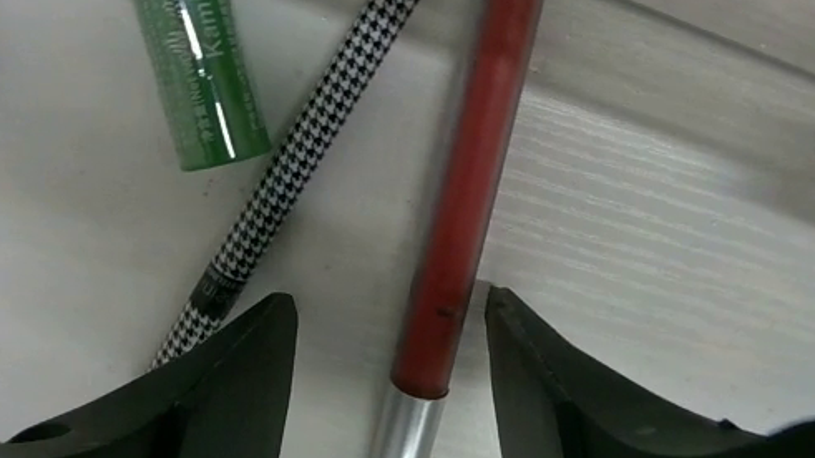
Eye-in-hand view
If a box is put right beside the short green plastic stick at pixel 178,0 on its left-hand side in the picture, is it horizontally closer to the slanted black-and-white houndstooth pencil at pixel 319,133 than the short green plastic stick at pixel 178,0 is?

No

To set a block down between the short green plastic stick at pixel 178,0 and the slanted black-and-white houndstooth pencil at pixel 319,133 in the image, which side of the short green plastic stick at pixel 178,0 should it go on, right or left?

Right

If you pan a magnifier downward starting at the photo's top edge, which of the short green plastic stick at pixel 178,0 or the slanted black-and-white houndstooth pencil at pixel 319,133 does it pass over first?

The short green plastic stick

